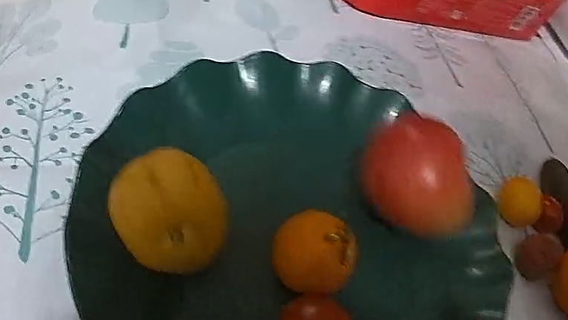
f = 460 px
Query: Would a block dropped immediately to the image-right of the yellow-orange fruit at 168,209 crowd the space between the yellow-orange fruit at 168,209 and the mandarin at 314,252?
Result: Yes
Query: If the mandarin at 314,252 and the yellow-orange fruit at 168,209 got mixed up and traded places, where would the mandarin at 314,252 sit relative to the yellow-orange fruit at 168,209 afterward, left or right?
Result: Left
